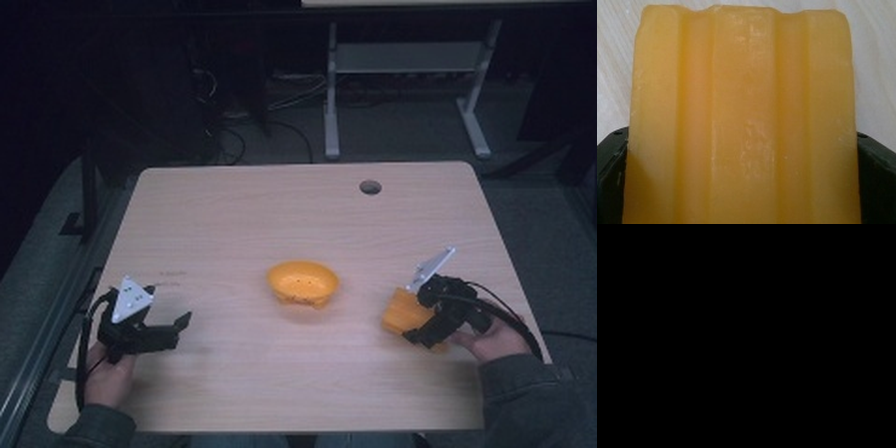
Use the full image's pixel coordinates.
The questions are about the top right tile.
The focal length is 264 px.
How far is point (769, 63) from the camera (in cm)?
8.0
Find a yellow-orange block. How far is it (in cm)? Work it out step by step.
Pixel: (740, 139)
Opposite edges: (629, 135), (856, 135)
Span in pixels = 856 - 629 = 227 px
True span ~ 6.7 cm
Distance from the camera = focal length * true span / span in pixels = 264 * 6.7 / 227 = 7.8 cm
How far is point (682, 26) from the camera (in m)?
0.082
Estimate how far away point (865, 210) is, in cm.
7.5
